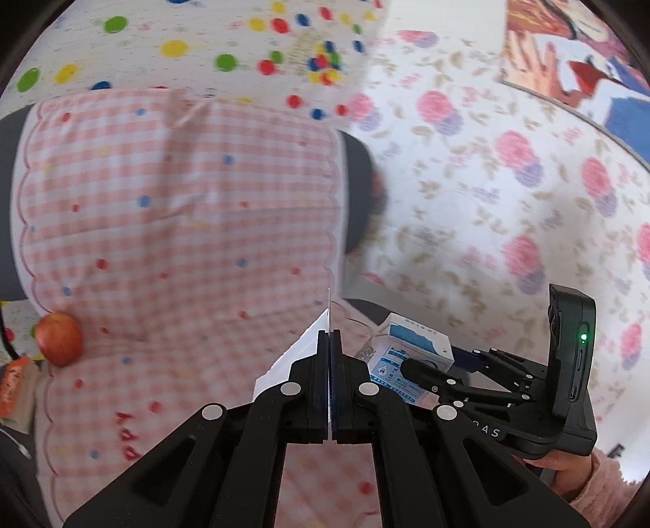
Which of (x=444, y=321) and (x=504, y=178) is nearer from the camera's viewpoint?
(x=504, y=178)

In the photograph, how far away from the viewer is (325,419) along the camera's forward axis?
0.069 m

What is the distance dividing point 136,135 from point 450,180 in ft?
2.244

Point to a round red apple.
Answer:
(59, 339)

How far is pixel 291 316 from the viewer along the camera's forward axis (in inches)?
17.63

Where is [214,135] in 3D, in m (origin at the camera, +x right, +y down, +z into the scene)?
(-0.158, -0.197, 0.282)

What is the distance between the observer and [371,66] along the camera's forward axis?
0.607m

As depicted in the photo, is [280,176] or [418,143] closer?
[280,176]

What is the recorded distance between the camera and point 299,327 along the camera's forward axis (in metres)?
0.422

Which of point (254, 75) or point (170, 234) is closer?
point (170, 234)

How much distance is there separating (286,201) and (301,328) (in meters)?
0.215

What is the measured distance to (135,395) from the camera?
0.651ft

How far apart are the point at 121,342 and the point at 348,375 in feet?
1.203

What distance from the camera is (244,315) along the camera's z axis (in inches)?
16.26

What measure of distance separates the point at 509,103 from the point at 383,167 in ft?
1.456

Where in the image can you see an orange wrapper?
[14,386]

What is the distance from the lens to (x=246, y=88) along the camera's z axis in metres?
0.412

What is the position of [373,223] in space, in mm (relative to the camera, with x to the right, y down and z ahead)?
(141, -165, 751)

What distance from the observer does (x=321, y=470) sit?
19.5 centimetres
